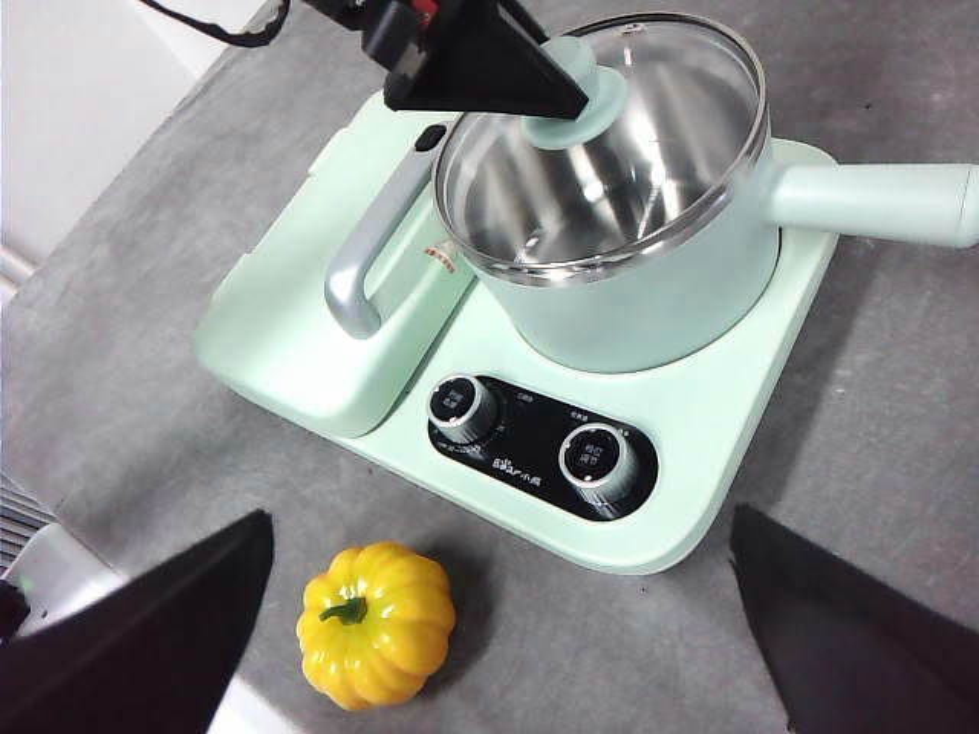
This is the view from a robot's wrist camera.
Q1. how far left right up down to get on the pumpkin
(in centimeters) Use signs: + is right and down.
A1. [-6.1, 17.0]

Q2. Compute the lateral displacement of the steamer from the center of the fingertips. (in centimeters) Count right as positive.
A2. 6.1

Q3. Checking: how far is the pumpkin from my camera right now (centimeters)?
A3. 34.0

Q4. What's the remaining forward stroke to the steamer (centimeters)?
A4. 18.5

